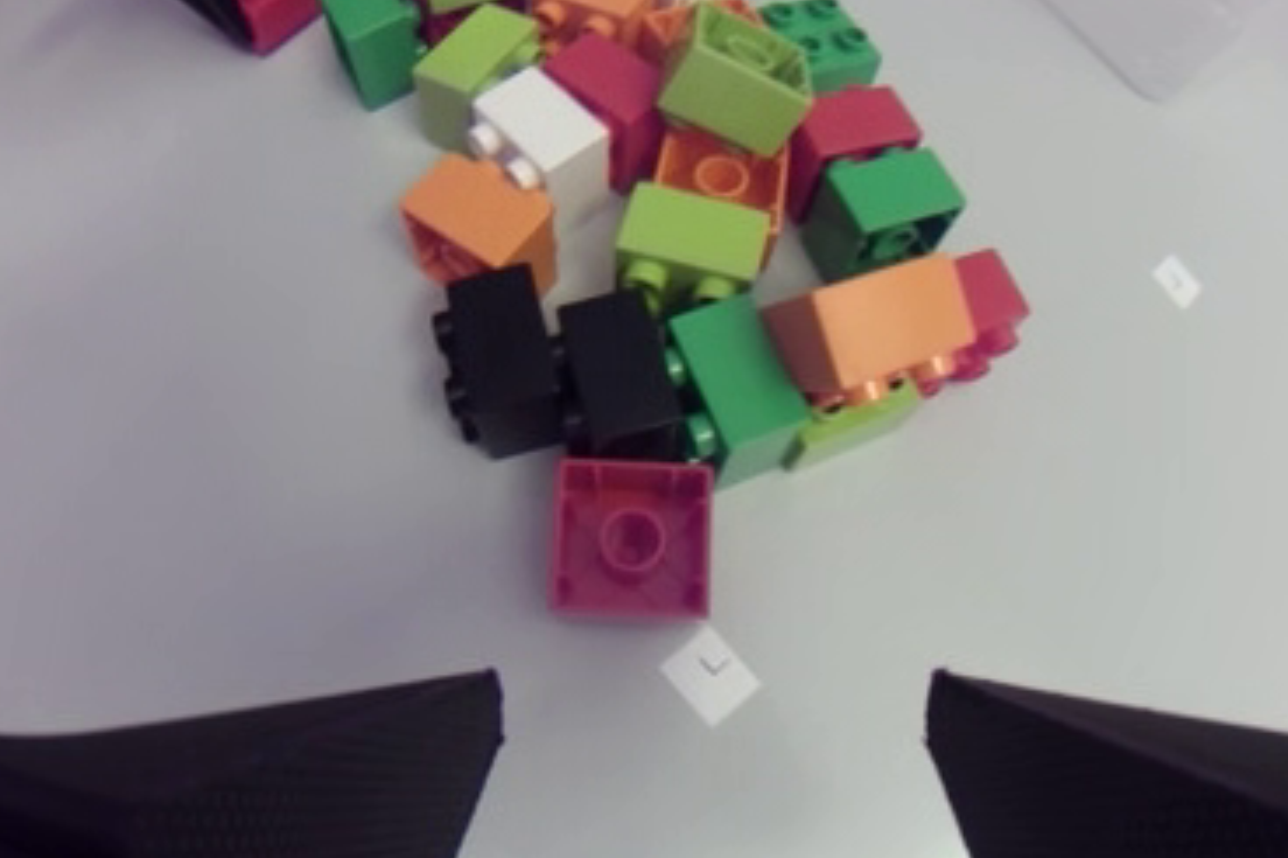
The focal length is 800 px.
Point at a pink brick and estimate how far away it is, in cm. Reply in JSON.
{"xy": [635, 544], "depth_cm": 16.8}
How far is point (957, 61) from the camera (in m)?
0.241
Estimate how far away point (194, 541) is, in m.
0.166
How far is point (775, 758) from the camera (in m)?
0.173
